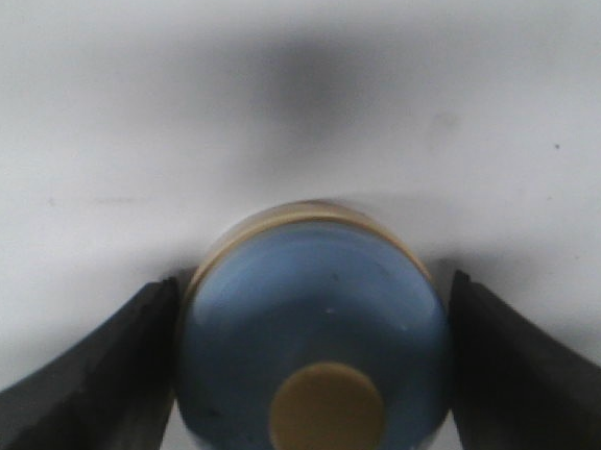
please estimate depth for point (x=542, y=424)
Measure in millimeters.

80 mm

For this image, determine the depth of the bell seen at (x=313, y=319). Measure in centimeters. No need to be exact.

9 cm

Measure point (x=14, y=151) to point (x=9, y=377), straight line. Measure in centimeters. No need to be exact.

5 cm

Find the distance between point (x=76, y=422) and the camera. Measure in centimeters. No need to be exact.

7 cm

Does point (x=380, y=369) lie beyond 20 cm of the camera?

no

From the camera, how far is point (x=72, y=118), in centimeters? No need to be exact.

12 cm

